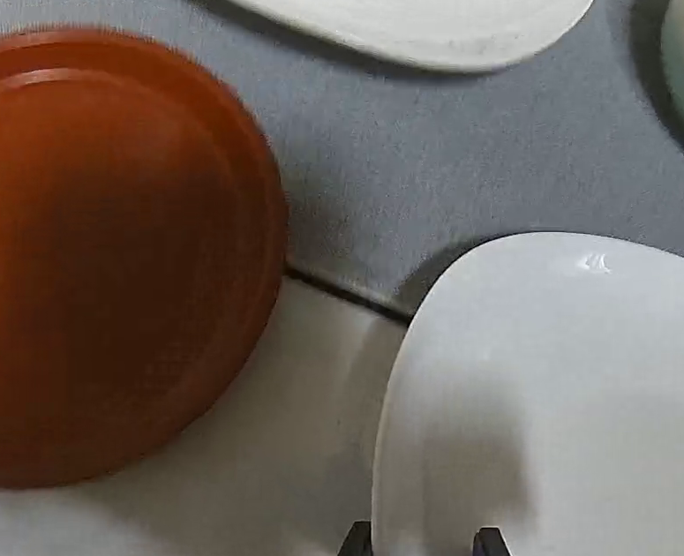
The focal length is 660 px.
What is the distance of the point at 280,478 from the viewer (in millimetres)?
171

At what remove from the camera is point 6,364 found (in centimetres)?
15.7

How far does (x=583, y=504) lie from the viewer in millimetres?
168

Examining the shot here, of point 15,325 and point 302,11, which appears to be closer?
point 15,325

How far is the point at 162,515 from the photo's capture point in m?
0.16

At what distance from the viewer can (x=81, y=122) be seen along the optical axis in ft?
0.60

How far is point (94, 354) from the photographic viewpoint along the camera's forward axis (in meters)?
0.16

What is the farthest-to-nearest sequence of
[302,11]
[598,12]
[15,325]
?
[598,12], [302,11], [15,325]

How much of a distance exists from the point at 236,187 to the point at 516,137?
10.4 cm

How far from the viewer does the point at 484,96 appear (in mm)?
231

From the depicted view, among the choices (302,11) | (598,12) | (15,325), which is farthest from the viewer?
(598,12)

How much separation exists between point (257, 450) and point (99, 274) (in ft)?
0.21

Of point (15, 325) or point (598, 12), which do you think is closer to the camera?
point (15, 325)

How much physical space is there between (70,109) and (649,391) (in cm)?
19.3

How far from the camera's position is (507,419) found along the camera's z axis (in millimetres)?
167

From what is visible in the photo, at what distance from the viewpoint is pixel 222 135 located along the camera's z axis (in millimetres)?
187

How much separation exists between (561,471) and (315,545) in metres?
0.07

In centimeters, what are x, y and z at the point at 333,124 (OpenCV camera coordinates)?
(-0.4, -5.0, 21.2)

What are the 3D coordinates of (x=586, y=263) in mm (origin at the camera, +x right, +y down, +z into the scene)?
(70, -5, 181)

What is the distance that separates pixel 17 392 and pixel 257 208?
81mm

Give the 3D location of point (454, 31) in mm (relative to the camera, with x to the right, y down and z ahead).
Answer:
(35, -83, 207)

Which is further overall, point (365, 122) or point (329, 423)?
point (365, 122)

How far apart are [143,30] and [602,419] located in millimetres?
194
